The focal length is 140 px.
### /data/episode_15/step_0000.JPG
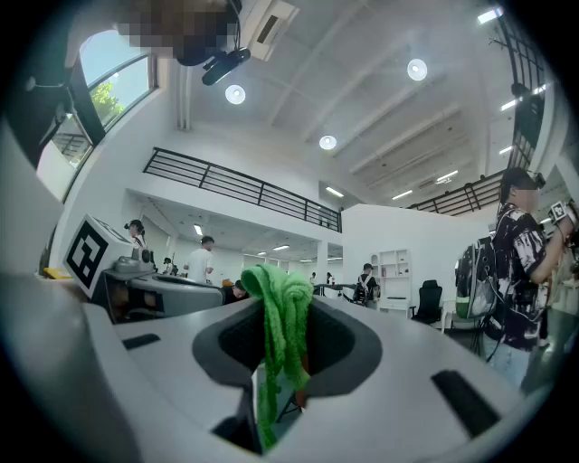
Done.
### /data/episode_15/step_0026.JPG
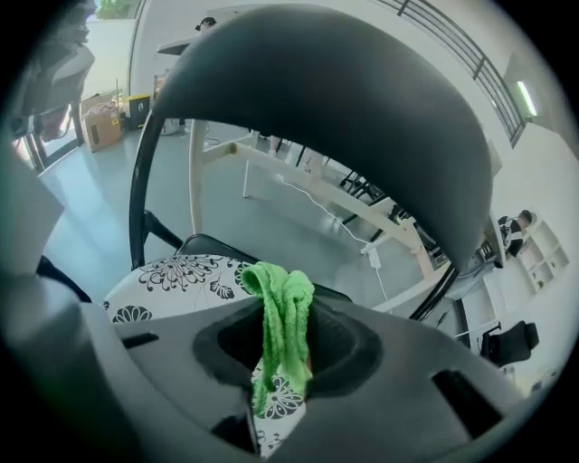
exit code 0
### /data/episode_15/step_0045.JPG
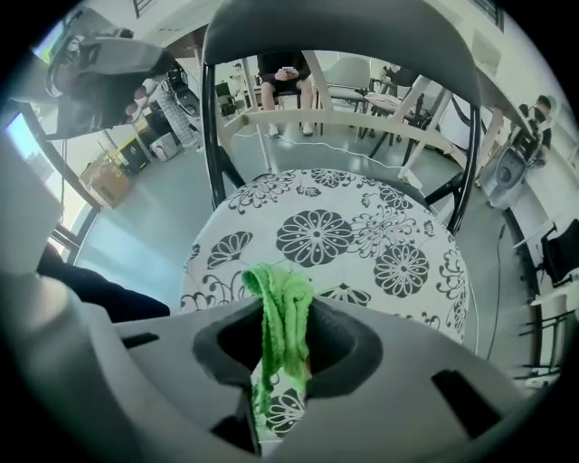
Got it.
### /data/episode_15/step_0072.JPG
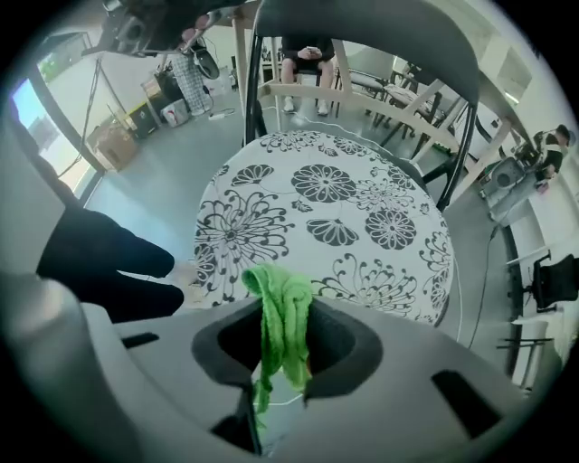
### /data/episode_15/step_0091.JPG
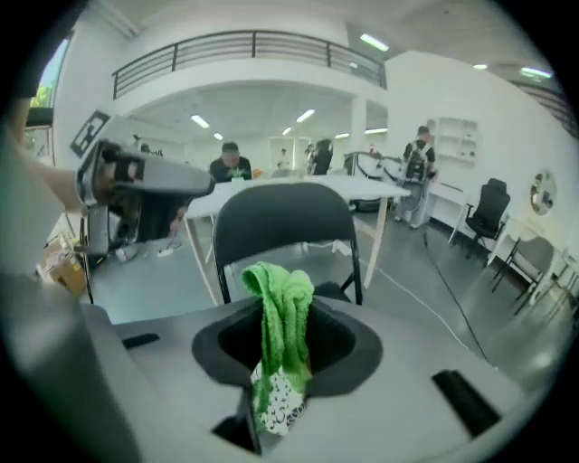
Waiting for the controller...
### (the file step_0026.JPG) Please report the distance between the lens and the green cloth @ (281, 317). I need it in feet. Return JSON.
{"estimate_ft": 0.3}

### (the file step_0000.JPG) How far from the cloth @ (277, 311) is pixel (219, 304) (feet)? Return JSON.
{"estimate_ft": 0.3}

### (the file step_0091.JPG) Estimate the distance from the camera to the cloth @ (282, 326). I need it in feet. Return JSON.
{"estimate_ft": 0.3}

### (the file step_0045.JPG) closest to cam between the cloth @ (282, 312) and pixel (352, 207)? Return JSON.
{"estimate": "cloth @ (282, 312)"}

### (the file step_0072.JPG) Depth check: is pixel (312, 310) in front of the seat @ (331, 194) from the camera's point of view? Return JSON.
{"estimate": true}

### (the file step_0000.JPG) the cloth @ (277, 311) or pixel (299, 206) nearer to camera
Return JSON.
{"estimate": "cloth @ (277, 311)"}

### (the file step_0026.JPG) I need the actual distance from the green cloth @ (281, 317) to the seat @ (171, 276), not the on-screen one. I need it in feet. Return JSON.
{"estimate_ft": 0.6}

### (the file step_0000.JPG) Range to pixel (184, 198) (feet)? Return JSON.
{"estimate_ft": 7.9}

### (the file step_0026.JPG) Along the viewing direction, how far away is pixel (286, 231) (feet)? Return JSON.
{"estimate_ft": 2.9}

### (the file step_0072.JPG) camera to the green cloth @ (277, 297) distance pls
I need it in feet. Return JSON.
{"estimate_ft": 0.3}

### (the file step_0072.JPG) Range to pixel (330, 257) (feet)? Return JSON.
{"estimate_ft": 0.5}

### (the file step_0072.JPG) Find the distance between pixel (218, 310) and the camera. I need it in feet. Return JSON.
{"estimate_ft": 0.2}

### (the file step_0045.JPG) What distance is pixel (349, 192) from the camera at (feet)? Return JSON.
{"estimate_ft": 0.7}

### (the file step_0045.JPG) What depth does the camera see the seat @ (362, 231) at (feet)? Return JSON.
{"estimate_ft": 0.6}

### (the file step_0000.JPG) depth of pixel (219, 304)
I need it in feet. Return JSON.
{"estimate_ft": 0.4}

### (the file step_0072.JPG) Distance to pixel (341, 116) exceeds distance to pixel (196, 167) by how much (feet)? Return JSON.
{"estimate_ft": 0.7}

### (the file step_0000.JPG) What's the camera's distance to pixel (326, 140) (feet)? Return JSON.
{"estimate_ft": 11.0}

